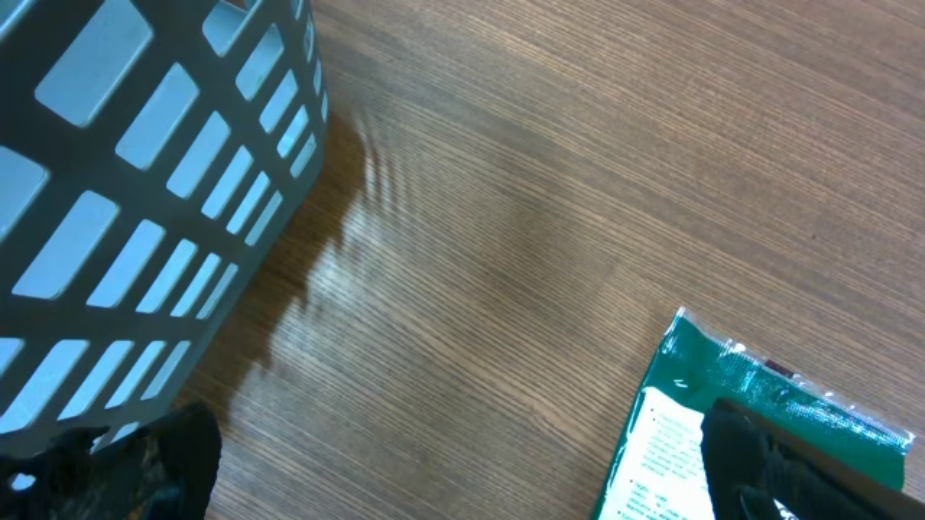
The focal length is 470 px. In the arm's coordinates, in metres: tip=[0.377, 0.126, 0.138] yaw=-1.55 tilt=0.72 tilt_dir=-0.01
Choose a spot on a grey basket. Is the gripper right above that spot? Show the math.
Grey basket: at (165, 94)
Going straight down, the gripper lands at: (453, 402)
Offset right in the picture ≈ -0.074 m
Offset up in the picture ≈ 0.078 m
Picture right, in the arm's axes = (cos(yaw), sin(yaw)) = (cos(-1.55), sin(-1.55)) = (0.021, -1.000)
Picture up, in the arm's axes = (-sin(yaw), cos(yaw)) = (1.000, 0.021)
Move = offset right × picture right + offset up × picture up = -0.074 × (0.021, -1.000) + 0.078 × (1.000, 0.021) = (0.076, 0.076) m
Goal = tip + move = (0.377, 0.126) + (0.076, 0.076) = (0.453, 0.202) m
Distance to move = √(0.076² + 0.076²) = 0.107 m
Lined up (within 0.02 m)? 0.107 ≥ 0.02, so no
